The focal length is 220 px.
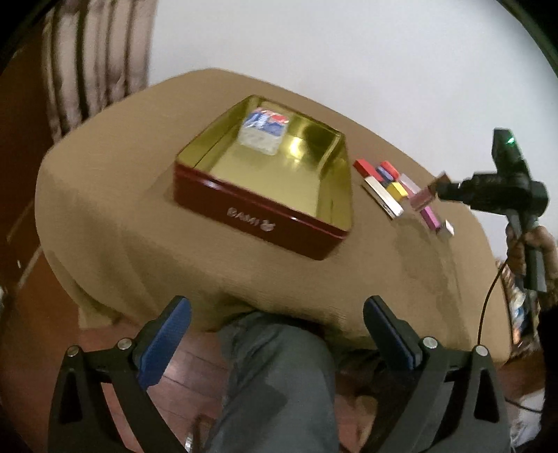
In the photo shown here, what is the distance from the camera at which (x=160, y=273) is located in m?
0.208

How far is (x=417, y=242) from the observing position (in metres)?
0.313

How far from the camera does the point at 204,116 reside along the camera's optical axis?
0.324 m

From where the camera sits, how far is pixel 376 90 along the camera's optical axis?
473mm

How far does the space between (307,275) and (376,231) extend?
0.143 m

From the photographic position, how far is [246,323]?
22.8 centimetres

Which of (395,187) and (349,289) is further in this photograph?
(395,187)

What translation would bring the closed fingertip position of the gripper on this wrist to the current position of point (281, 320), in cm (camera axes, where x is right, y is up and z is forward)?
(0.3, -5.9, 9.7)

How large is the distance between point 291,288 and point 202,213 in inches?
4.57

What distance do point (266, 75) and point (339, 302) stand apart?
670mm

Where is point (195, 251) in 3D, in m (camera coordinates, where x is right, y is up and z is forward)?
(-0.077, -0.014, 0.188)

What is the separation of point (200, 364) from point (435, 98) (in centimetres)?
111.9

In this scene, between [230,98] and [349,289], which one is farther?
[230,98]

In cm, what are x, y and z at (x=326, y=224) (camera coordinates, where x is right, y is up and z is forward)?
(4.3, 1.0, 18.7)

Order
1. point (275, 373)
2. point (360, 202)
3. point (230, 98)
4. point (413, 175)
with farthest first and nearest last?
1. point (413, 175)
2. point (230, 98)
3. point (360, 202)
4. point (275, 373)

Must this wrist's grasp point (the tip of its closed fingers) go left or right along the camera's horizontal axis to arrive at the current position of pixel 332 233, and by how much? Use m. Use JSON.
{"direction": "right", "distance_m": 0.049}

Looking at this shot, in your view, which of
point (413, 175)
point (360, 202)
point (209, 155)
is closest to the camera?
point (209, 155)

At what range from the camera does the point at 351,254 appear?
0.806 feet

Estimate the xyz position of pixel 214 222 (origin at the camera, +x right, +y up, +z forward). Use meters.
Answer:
(-0.065, 0.014, 0.210)

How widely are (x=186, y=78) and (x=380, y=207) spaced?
576mm

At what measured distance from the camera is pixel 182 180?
0.183m

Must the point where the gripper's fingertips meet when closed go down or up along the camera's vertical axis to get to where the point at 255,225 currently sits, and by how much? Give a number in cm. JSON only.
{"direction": "up", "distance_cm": 4.5}

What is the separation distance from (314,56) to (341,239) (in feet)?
1.917

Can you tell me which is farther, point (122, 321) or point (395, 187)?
point (122, 321)

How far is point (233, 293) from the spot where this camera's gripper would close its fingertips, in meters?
0.085

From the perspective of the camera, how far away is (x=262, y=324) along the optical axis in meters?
0.223

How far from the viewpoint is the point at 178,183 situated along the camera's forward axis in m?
0.187
